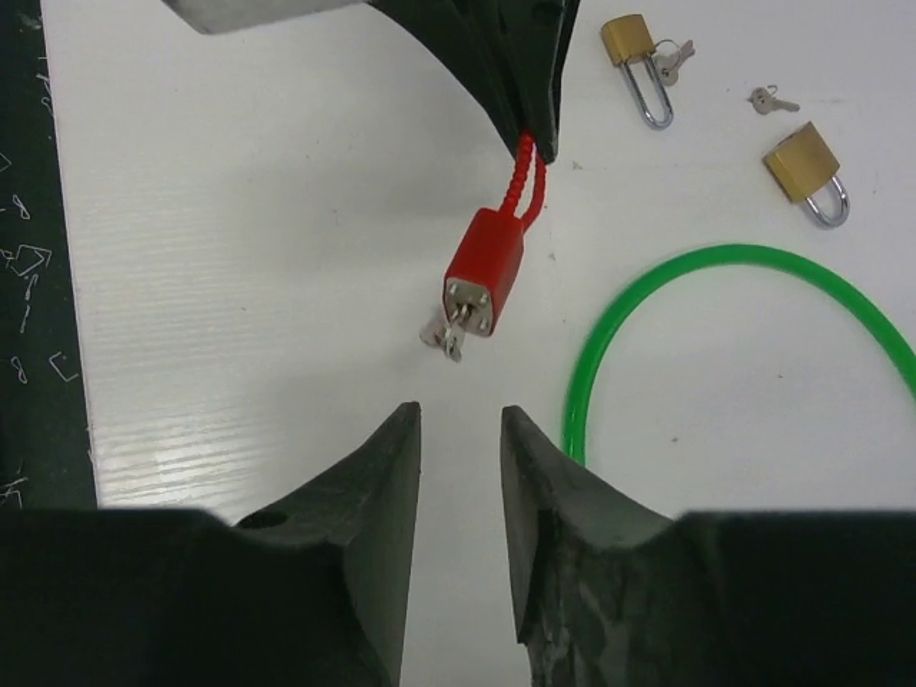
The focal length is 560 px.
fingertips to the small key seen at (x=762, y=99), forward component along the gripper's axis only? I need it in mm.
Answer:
305
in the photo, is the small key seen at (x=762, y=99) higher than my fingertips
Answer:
yes
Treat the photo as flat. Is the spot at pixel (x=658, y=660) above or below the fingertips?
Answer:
below
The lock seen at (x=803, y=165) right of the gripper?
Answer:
yes
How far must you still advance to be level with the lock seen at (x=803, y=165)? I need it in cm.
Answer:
25.7
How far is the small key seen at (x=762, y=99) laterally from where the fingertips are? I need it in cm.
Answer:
right 21.0
